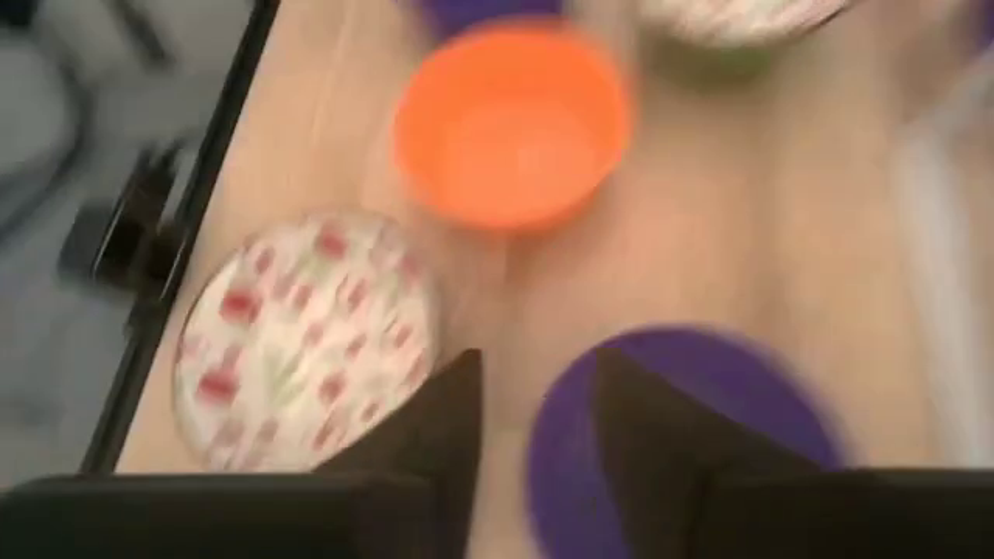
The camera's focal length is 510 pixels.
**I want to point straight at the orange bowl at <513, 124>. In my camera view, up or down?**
Up.

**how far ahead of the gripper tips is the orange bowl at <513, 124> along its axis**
8.4 in.

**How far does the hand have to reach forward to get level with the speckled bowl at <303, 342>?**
4.9 in.

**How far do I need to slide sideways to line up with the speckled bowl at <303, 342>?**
4.1 in to the left.

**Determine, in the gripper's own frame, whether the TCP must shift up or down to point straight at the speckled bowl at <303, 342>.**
Down.

